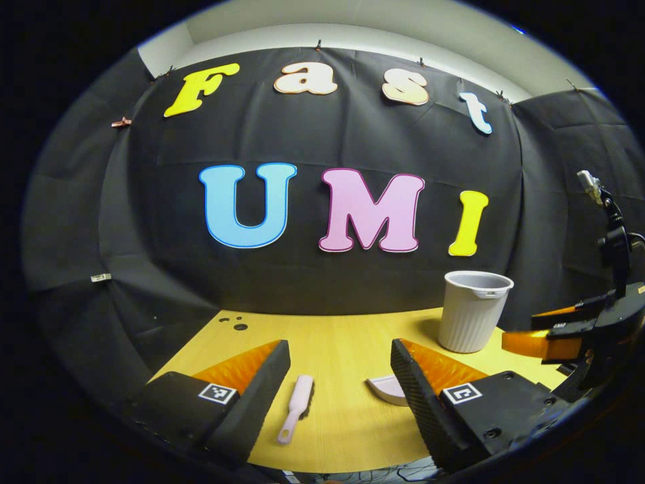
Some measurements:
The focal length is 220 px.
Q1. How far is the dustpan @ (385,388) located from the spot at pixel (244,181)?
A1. The dustpan @ (385,388) and the spot at pixel (244,181) sit about 81 centimetres from each other.

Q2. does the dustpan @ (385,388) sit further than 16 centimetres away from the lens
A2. yes

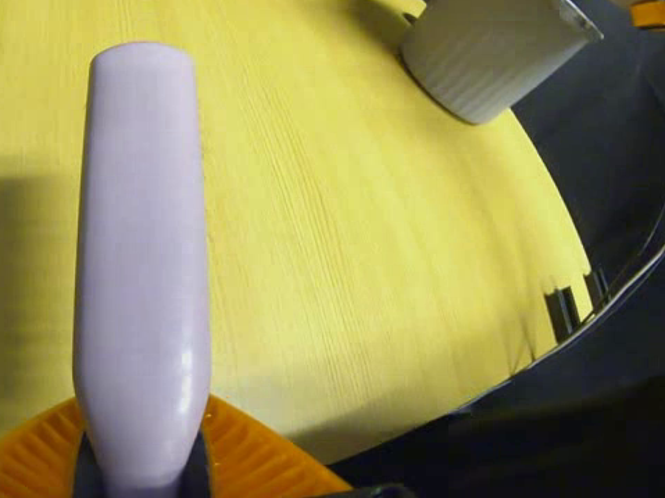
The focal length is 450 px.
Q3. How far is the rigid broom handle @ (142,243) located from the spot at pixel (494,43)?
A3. The rigid broom handle @ (142,243) and the spot at pixel (494,43) sit about 52 centimetres from each other.

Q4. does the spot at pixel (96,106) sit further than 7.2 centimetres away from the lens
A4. yes

